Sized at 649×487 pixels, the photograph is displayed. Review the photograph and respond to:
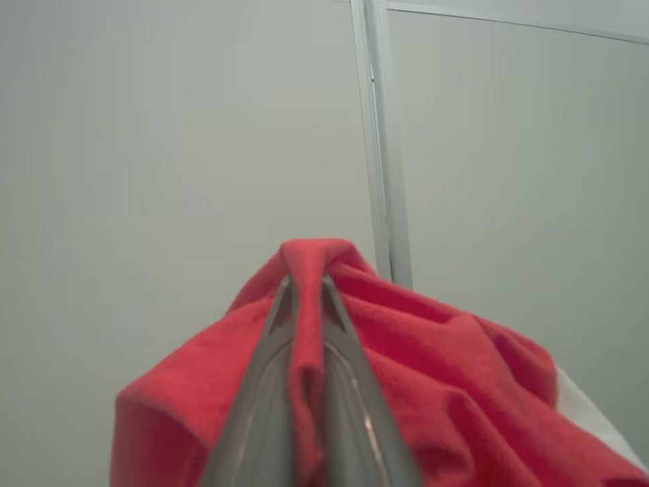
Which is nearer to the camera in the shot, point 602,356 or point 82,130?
point 82,130

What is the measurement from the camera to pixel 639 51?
2.623 feet

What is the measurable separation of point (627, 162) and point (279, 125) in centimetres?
82.0

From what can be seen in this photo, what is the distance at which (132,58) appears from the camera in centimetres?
49.6

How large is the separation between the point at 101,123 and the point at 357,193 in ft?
1.386

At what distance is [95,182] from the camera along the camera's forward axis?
48.0 cm

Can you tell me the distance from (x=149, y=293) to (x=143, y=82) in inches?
12.77

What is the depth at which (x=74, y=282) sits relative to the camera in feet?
1.520

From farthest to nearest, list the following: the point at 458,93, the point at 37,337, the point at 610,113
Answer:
the point at 610,113, the point at 458,93, the point at 37,337

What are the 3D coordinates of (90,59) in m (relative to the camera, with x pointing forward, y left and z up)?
(0.480, 0.347, 0.274)

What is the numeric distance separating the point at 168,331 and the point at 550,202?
2.612ft

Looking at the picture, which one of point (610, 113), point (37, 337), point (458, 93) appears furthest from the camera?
point (610, 113)

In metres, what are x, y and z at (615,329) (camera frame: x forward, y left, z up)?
(0.752, -0.664, -0.195)

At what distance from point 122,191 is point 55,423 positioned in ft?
1.151

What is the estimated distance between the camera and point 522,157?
71.5 centimetres

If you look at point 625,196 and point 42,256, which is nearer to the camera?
point 42,256

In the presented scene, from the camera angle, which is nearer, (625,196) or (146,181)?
(146,181)

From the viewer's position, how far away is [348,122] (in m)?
0.603

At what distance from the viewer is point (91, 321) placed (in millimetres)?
466

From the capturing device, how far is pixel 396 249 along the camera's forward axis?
637 mm

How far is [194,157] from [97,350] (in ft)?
1.073

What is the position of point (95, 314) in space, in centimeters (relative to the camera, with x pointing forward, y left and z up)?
(46.9, 33.8, -10.5)

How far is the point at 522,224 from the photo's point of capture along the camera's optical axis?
71.0 centimetres
